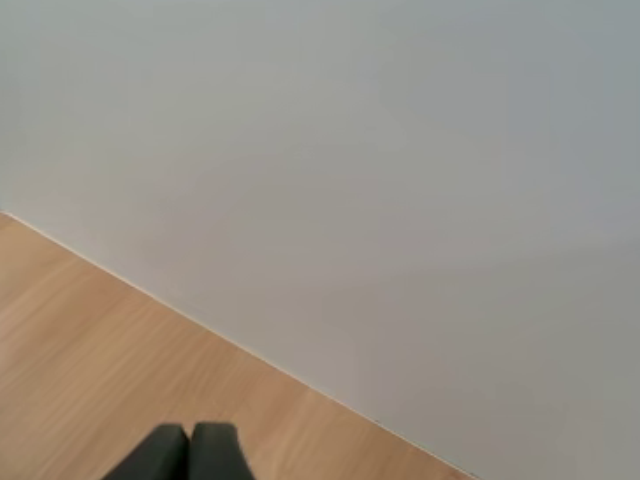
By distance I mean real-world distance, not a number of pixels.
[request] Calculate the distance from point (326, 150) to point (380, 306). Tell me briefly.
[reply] Just about 12 cm.
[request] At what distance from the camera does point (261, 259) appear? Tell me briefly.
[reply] Roughly 50 cm from the viewpoint.
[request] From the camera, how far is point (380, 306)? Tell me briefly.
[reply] 46 cm, roughly.
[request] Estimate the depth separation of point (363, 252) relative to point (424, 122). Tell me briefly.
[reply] Around 8 cm, I think.
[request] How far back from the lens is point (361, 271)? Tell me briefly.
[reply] Looks like 45 cm.
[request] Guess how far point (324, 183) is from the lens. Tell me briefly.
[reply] Approximately 42 cm.
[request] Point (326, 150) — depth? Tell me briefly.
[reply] Roughly 40 cm.
